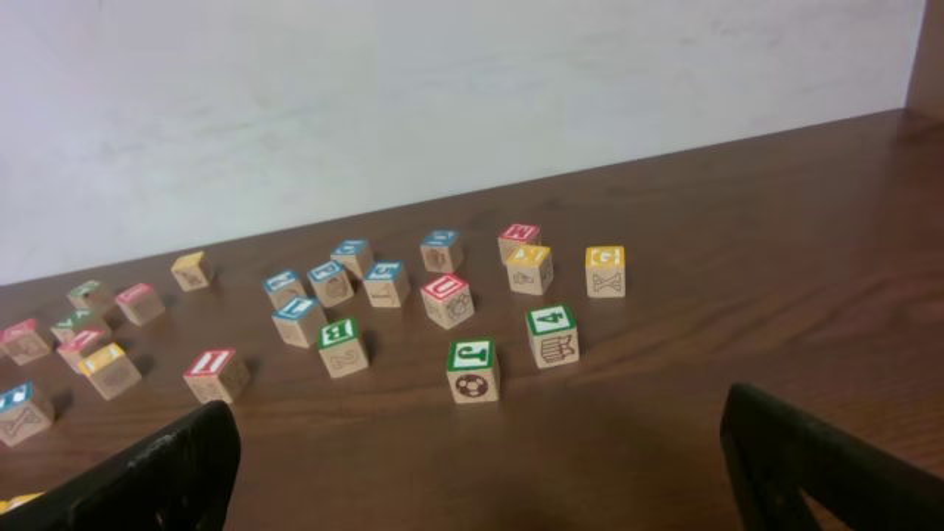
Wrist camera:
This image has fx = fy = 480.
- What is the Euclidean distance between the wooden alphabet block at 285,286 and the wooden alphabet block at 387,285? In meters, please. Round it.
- ~0.10 m
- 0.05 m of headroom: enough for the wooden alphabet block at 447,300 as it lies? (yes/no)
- yes
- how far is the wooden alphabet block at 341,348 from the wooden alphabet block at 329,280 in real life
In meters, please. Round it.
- That's roughly 0.10 m.
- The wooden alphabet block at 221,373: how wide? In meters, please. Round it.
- About 0.04 m, judging by the image.
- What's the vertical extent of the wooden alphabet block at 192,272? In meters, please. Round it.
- It stands 0.03 m high.
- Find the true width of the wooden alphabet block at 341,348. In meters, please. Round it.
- 0.03 m, roughly.
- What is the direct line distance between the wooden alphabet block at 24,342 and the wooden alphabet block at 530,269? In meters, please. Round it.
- About 0.50 m apart.
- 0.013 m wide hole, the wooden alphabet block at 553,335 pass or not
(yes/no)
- no
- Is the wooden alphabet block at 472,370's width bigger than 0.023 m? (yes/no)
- yes
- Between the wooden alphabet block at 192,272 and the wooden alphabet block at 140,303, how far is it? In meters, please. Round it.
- approx 0.06 m
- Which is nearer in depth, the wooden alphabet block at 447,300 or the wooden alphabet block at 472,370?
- The wooden alphabet block at 472,370, I think.
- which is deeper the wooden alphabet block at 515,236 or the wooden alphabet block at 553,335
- The wooden alphabet block at 515,236 is farther.
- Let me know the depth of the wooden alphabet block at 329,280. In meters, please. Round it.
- Depth: 0.44 m.
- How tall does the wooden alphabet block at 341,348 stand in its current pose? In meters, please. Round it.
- I'd say 0.03 m.
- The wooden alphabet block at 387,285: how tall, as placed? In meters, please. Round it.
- I'd say 0.03 m.
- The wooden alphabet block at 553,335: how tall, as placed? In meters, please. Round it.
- Its top is 0.03 m up.
